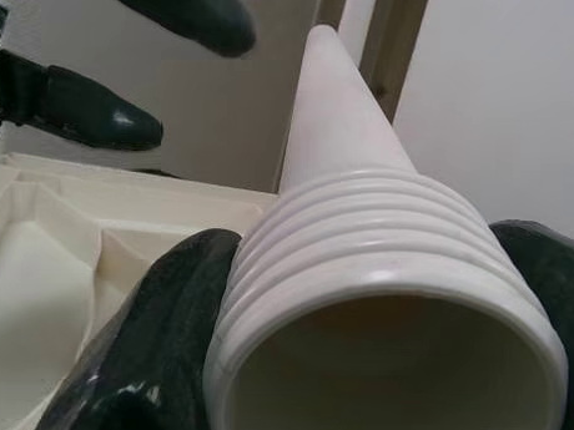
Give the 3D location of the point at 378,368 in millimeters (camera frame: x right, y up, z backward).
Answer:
(16, -27, -88)

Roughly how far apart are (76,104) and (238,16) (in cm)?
7.1

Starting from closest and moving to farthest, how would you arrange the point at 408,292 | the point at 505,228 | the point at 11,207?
the point at 408,292 < the point at 505,228 < the point at 11,207

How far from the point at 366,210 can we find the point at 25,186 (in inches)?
14.86

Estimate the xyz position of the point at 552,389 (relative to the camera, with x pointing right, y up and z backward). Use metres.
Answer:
(0.033, -0.021, -0.060)

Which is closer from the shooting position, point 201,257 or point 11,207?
point 201,257

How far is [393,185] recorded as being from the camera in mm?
74

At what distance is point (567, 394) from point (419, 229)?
27 mm

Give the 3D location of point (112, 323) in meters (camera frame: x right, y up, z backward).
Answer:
(-0.022, -0.014, -0.067)

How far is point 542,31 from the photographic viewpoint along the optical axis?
0.44 meters

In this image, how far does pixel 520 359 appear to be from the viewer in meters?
0.07

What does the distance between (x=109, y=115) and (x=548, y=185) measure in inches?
15.51

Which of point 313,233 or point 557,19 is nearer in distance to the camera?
point 313,233

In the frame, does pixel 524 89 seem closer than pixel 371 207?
No

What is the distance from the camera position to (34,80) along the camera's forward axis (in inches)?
7.01

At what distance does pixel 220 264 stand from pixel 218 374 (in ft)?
0.06

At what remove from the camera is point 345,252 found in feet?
0.20

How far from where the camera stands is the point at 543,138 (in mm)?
441

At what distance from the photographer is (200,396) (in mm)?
64

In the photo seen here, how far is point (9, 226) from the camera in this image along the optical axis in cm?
34.3

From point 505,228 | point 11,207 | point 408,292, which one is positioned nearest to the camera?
point 408,292

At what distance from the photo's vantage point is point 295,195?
0.258ft
